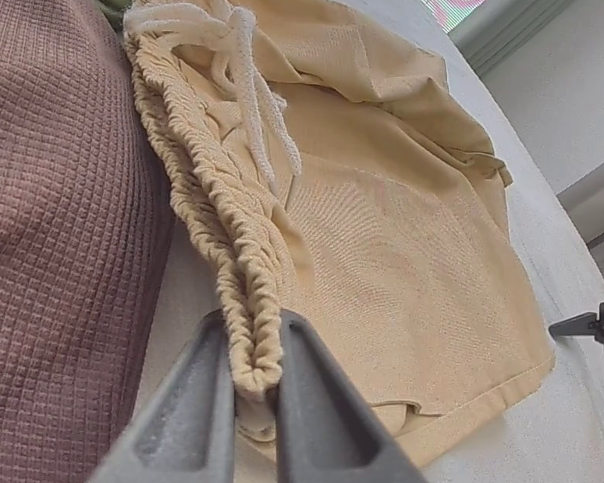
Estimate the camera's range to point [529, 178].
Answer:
I'd say 82.0cm.
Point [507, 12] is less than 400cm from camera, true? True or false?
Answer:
True
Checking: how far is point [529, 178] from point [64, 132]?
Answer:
The distance is about 91.8cm.
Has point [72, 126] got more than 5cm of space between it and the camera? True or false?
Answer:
True
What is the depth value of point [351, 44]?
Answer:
Maybe 21.6cm.
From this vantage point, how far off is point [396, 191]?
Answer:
Around 27.8cm.
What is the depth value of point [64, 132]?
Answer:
8.7cm.
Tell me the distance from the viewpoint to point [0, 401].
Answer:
About 7.2cm.
